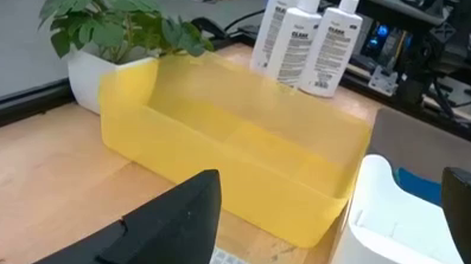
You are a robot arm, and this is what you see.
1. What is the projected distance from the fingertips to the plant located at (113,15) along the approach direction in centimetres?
I'd say 27.3 centimetres.
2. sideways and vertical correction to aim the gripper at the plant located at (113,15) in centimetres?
It needs 18.0 centimetres left and 1.9 centimetres up.
